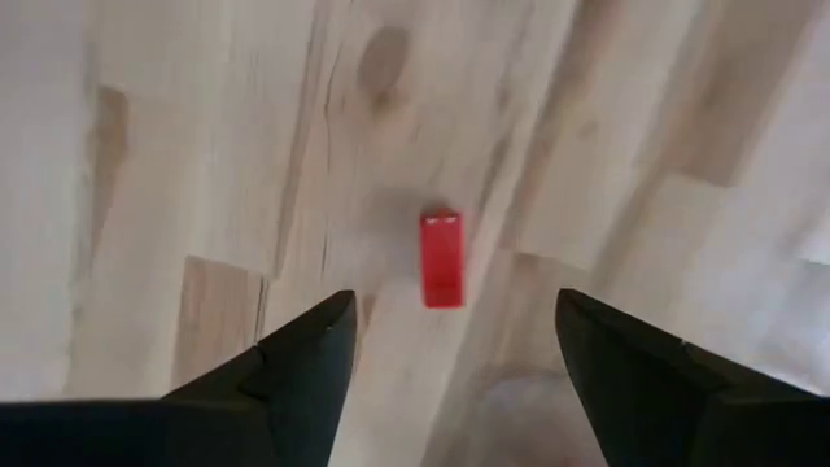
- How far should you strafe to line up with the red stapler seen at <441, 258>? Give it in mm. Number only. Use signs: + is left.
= +4
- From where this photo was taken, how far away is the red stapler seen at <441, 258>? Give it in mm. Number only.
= 165
